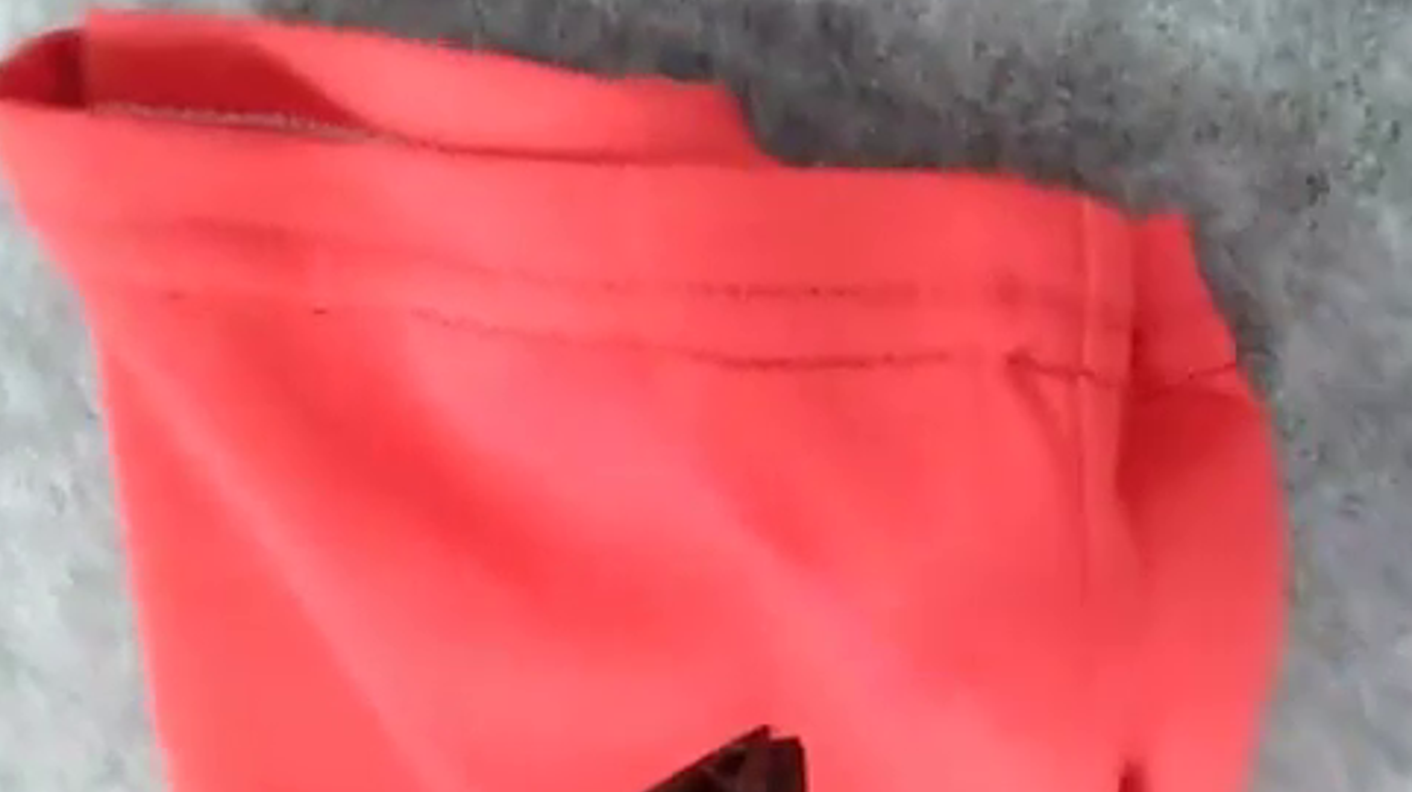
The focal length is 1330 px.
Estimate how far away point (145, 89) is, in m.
0.162
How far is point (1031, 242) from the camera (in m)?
0.153
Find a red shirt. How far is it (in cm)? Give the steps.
Location: (647, 491)
Opposite edges: (137, 608), (1244, 787)
Apparent size = √((1244 − 137)² + (787 − 608)²) = 1121 px
Physical size ≈ 15.0 cm
Distance from the camera = focal length × physical size / apparent size = 1330 × 15.0 / 1121 = 17.8 cm
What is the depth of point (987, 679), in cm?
16.9
